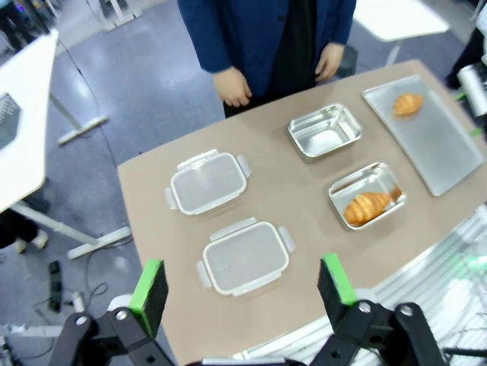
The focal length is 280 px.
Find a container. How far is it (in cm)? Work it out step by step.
Location: (246, 257)
Edges: (199, 276), (290, 236)
Size in pixels = √((290 − 199)² + (276 − 236)²) = 99 px
True size ≈ 23.9 cm
Depth = focal length × true size / size in pixels = 280 × 23.9 / 99 = 67.6 cm
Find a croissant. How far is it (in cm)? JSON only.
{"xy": [408, 103], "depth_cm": 74.6}
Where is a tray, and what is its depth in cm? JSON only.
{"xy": [444, 154], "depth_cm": 71.4}
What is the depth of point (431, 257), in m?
0.617
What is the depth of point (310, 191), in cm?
69.8
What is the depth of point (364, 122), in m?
0.774
